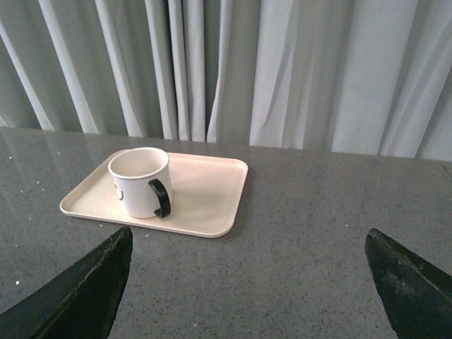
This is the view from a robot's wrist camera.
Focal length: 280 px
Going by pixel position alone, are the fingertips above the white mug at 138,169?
No.
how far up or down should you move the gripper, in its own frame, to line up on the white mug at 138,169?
Move 174 mm down.
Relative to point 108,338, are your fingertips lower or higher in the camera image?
In the camera image, the fingertips appear higher than point 108,338.
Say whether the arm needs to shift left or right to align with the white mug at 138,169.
Left, as far as I can tell.
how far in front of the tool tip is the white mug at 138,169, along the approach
It's 355 mm.
